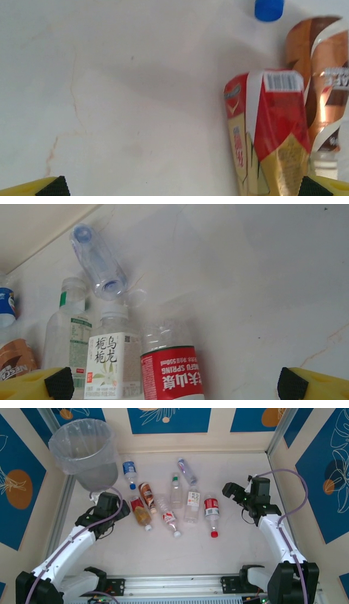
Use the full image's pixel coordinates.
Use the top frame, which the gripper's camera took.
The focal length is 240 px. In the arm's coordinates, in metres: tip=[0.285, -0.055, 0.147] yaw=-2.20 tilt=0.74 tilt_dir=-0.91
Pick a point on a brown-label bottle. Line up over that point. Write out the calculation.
Brown-label bottle: at (324, 84)
Spot straight below the gripper: (147, 173)
Offset right in the picture ≈ 0.165 m
Offset up in the picture ≈ 0.082 m
Picture right, in the arm's axes = (cos(yaw), sin(yaw)) = (cos(-2.20), sin(-2.20)) = (-0.589, -0.808)
Picture up, in the arm's axes = (-sin(yaw), cos(yaw)) = (0.808, -0.589)
Move = offset right · picture right + offset up · picture up = 0.165 · (-0.589, -0.808) + 0.082 · (0.808, -0.589) = (-0.031, -0.182) m
Goal = tip + move = (0.285, -0.055) + (-0.031, -0.182) = (0.254, -0.237) m
Distance to move = √((-0.031)² + (-0.182)²) = 0.185 m
Lined up already (within 0.02 m)? 0.185 ≥ 0.02, so no
